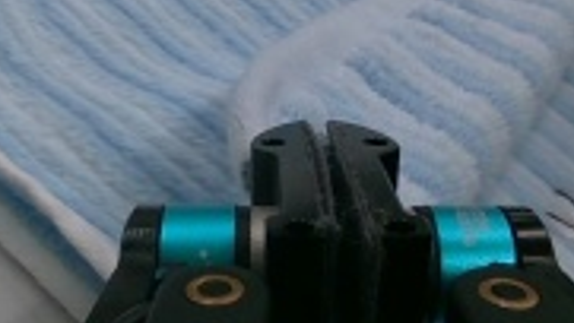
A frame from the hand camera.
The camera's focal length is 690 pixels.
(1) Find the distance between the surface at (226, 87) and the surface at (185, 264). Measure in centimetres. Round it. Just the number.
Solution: 10
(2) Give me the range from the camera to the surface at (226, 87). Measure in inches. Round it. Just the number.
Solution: 7
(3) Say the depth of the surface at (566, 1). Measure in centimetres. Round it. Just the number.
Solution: 22
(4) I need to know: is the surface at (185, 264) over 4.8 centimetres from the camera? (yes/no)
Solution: yes
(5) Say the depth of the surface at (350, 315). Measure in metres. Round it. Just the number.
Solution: 0.08
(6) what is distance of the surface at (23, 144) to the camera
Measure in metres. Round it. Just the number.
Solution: 0.14
